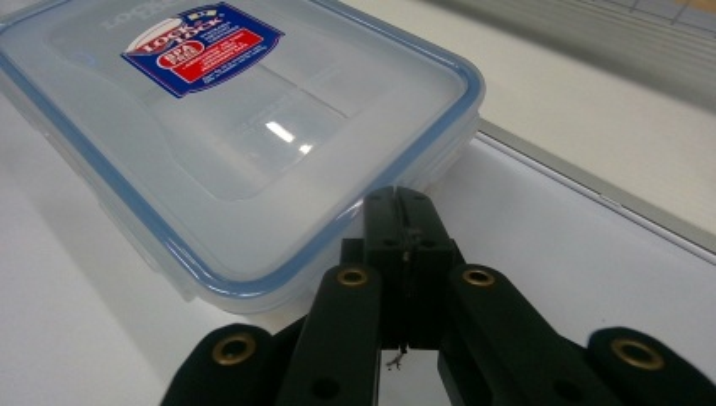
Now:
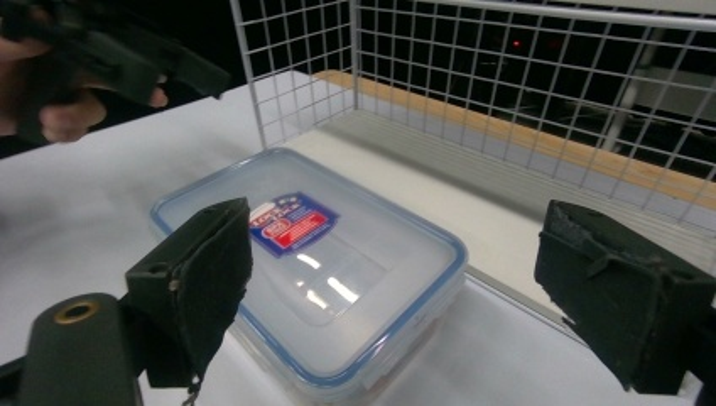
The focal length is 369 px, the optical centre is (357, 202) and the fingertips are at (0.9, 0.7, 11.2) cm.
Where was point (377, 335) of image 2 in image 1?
[335, 212]
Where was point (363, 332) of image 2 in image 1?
[312, 207]
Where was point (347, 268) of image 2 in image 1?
[289, 110]
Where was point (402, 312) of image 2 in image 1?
[378, 174]
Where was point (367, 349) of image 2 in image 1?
[318, 234]
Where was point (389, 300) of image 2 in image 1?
[356, 156]
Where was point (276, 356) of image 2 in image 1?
[166, 250]
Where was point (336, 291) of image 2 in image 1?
[272, 144]
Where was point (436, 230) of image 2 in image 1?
[434, 53]
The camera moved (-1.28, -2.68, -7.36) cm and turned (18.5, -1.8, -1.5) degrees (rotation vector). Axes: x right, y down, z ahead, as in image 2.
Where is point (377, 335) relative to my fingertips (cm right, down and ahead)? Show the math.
Same point in image 1: (335, 212)
Lens distortion: small
Corrected for the turn = (335, 212) rotated by (-18.5, 1.8, 1.5) degrees = (344, 336)
Shift in x = 344 - 377 = -33 px
Pixels from centre = 344 - 357 = -13 px
Depth = (focal length * move right - pixels from centre * move ahead) / shift = (369 * (-1.28) - (-13) * (-7.36)) / (-33) = (-472.32 - 95.68) / (-33) = -568 / (-33) = 17.2 cm
Right of the camera = (x - centre x) * depth / focal length = (377 - 357) * 17.2 / 369 = 0.9 cm
Down from the camera = (y - centre y) * depth / focal length = (335 - 202) * 17.2 / 369 = 6.2 cm
From the fingertips = (right, down, depth) - fingertips = (0.9, 6.2, 17.2) - (0.9, 0.7, 11.2) = (0.0, 5.5, 6.0) cm
Would closing now pinch that exact spot? no
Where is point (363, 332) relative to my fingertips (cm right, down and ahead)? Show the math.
Same point in image 1: (312, 207)
Lens distortion: small
Corrected for the turn = (312, 207) rotated by (-18.5, 1.8, 1.5) degrees = (320, 330)
Shift in x = 320 - 363 = -43 px
Pixels from centre = 320 - 357 = -37 px
Depth = (focal length * move right - pixels from centre * move ahead) / shift = (369 * (-1.28) - (-37) * (-7.36)) / (-43) = (-472.32 - 272.32) / (-43) = -744.64 / (-43) = 17.3 cm
Right of the camera = (x - centre x) * depth / focal length = (363 - 357) * 17.3 / 369 = 0.3 cm
Down from the camera = (y - centre y) * depth / focal length = (332 - 202) * 17.3 / 369 = 6.1 cm
From the fingertips = (right, down, depth) - fingertips = (0.3, 6.1, 17.3) - (0.9, 0.7, 11.2) = (-0.6, 5.4, 6.1) cm
Would closing now pinch that exact spot? no
